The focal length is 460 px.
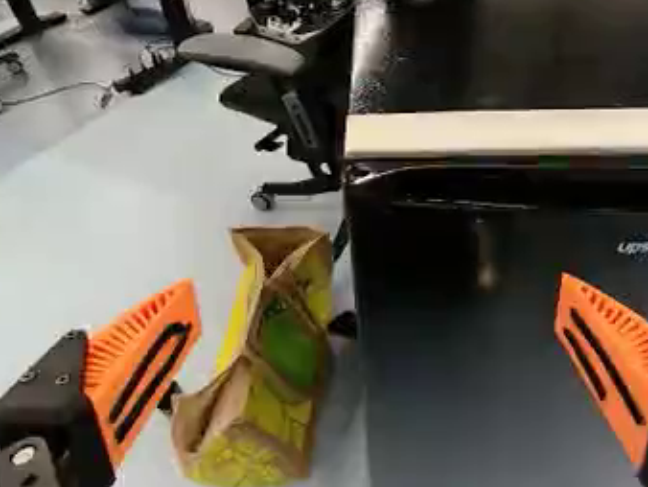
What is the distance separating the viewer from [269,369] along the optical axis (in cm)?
89.0

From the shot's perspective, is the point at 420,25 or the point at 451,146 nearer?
the point at 451,146

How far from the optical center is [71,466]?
124mm

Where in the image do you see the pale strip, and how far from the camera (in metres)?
[625, 131], 0.302 metres

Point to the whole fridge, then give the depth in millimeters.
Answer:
(528,39), 416 millimeters

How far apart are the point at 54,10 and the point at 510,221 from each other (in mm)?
3505

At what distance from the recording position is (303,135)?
925mm

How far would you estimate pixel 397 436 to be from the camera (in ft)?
1.928

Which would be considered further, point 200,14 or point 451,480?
point 200,14

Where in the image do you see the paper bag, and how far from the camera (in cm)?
(255, 384), 84.6 cm

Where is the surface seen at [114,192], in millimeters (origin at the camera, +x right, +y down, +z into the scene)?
(-693, -176, 1598)

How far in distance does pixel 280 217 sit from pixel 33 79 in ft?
5.437

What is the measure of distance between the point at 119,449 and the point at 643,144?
341mm

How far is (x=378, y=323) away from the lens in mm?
407

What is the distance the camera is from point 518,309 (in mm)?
375

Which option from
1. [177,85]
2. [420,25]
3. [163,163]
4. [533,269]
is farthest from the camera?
[177,85]

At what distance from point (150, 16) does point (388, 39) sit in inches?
109.64

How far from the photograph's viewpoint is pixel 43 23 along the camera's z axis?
2696mm

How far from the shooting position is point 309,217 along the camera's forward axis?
141.4 cm

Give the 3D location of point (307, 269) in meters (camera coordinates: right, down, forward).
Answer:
(-0.031, 0.052, 0.995)
